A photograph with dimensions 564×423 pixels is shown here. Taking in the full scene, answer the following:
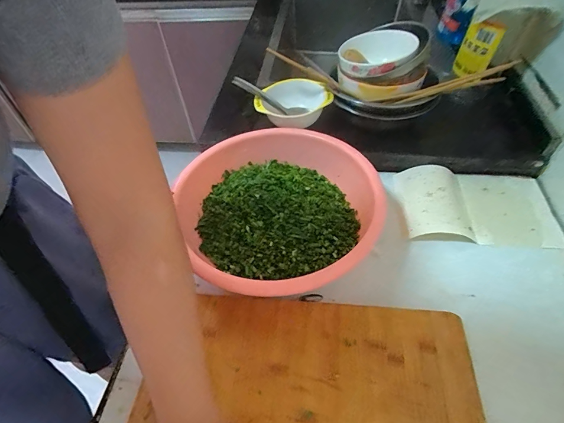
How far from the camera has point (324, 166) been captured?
0.549 meters

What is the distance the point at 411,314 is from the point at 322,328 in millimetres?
110

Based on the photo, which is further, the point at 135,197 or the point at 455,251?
the point at 455,251

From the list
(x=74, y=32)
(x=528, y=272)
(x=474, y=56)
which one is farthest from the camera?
(x=474, y=56)

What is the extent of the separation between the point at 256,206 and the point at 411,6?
3.134 feet

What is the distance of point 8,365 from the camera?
401 millimetres

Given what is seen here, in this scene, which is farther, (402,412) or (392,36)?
(392,36)

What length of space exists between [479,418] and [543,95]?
0.512m

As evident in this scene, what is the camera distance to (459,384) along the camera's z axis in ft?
1.207

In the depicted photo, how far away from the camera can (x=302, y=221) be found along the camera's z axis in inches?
18.41

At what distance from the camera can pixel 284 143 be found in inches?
22.84

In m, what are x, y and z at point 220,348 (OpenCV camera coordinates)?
(-0.074, 0.164, 0.409)

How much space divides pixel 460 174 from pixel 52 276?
2.054ft

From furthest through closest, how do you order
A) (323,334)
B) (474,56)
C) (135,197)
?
(474,56)
(323,334)
(135,197)

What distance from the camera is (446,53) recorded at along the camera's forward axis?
0.851 meters

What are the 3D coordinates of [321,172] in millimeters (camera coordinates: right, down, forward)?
(66, -65, 562)

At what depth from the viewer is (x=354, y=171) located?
1.657ft

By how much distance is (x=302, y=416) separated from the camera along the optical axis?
1.174 feet

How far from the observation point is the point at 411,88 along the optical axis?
1.749ft

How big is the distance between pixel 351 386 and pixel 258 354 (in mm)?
111

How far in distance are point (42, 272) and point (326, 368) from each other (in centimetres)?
33.4

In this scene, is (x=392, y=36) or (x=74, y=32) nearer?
(x=74, y=32)

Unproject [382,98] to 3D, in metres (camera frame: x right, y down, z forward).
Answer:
(0.164, -0.184, 0.559)
